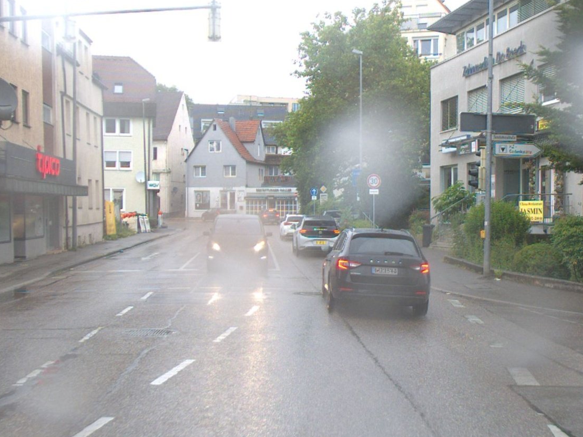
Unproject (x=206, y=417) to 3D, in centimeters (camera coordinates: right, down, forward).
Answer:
(-67, 152, 685)

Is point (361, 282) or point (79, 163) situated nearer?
point (361, 282)

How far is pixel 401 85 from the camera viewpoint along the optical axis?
48560 mm

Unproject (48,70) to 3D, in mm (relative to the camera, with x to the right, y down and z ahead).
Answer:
(-9365, -5471, 33899)

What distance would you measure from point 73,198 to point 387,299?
2576 cm

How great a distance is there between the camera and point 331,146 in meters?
50.6

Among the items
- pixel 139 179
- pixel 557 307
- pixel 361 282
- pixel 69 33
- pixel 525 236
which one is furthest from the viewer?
pixel 139 179

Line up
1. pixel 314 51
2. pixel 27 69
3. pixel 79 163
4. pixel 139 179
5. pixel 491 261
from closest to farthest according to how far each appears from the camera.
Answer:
pixel 491 261 → pixel 27 69 → pixel 79 163 → pixel 314 51 → pixel 139 179

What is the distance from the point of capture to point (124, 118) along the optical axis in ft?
240

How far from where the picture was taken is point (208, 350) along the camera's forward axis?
10.5 meters

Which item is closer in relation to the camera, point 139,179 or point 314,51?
point 314,51

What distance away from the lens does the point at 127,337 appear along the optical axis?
1156cm

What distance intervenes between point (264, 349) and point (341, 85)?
159ft

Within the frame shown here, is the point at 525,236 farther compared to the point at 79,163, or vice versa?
the point at 79,163

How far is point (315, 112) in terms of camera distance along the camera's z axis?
50274 millimetres

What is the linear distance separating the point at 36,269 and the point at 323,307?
12.4 meters

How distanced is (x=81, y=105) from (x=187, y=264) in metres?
14.8

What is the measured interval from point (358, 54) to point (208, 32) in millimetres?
30920

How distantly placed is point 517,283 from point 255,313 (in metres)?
9.31

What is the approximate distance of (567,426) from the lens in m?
6.81

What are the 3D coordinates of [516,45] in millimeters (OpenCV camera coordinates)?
(9057, -6643, 33702)

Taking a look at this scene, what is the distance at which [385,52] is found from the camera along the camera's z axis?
50593mm

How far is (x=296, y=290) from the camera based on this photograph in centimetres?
1856
